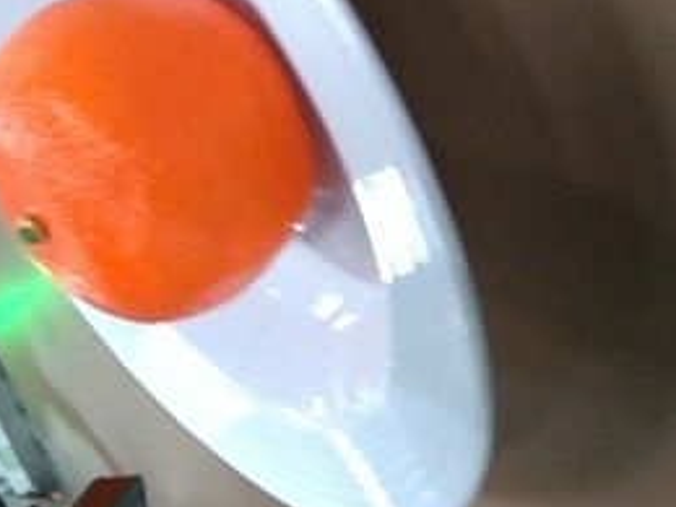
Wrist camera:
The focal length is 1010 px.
- Point (16, 162) or point (258, 451): which one is nearer the camera?
- Point (16, 162).
- In this picture, how far from the camera is the plate at (419, 354) in inches?
- 8.1 inches.
- How far away from the viewer does the orange at (149, 152) sit in inches?
- 7.9 inches.
- From where the camera is, is point (32, 414) the more distant one compared to point (492, 284)? Answer yes or no.
- Yes.
- Verify: point (557, 388) has smaller depth from the camera than point (508, 14). Answer yes or no.
- No.
- If I'm looking through this camera, how far away is point (622, 440) in inches?
- 8.5 inches.
